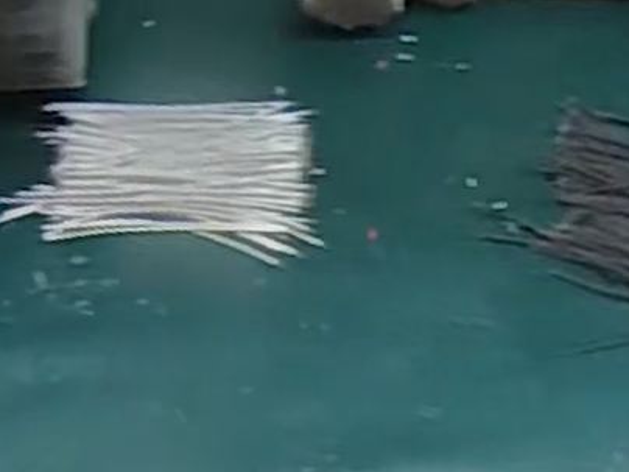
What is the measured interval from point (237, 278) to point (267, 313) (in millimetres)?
16

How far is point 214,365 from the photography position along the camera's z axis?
369 millimetres

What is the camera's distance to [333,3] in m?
0.45

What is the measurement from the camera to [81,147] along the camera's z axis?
1.319 ft

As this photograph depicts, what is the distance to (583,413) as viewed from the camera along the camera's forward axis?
373mm

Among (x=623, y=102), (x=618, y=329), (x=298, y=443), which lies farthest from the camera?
(x=623, y=102)

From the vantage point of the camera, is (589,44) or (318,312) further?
(589,44)

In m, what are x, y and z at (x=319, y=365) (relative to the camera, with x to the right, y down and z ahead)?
(0.002, 0.041, 0.370)

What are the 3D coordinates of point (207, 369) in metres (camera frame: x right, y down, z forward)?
(-0.034, 0.042, 0.368)

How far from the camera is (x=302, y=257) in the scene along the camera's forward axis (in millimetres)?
393

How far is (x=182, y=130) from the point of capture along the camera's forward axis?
41.3 centimetres

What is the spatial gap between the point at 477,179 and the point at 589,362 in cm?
7.8

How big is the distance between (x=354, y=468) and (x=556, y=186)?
13.5cm

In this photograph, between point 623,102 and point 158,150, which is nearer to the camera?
point 158,150

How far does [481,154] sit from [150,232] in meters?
0.12

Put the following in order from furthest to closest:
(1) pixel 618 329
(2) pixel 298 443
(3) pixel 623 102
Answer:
(3) pixel 623 102 > (1) pixel 618 329 > (2) pixel 298 443

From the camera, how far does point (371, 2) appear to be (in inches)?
17.49

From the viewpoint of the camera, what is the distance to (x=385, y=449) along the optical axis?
35.5 cm

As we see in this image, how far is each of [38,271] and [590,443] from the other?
183 millimetres

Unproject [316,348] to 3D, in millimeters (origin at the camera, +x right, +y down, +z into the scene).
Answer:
(1, 36, 374)

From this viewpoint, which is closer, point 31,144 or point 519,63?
point 31,144

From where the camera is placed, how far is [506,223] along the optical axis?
41.4 centimetres

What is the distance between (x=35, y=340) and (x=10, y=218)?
47 mm
